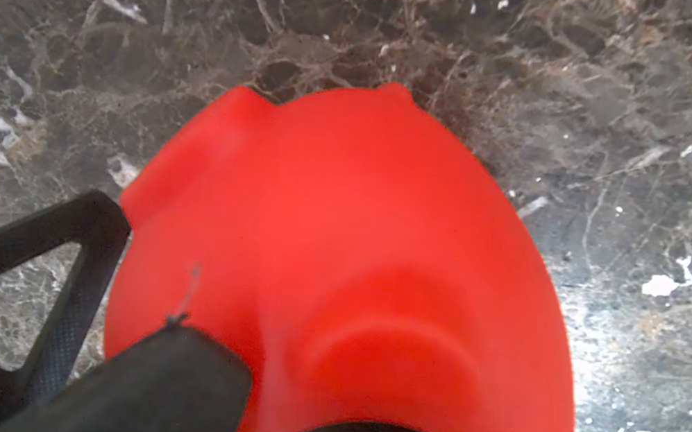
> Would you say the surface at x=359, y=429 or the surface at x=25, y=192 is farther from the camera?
The surface at x=25, y=192
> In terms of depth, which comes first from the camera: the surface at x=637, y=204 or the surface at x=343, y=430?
The surface at x=343, y=430
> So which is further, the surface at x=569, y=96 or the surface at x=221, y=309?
The surface at x=569, y=96
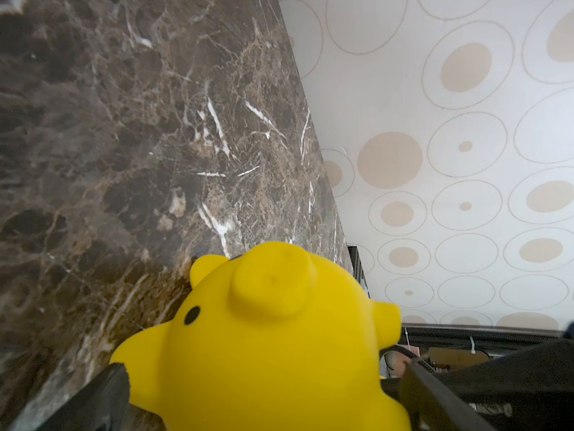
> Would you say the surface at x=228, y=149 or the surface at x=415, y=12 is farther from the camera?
The surface at x=415, y=12
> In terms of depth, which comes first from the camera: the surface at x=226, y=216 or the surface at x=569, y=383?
The surface at x=569, y=383
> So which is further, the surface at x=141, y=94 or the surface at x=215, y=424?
The surface at x=141, y=94
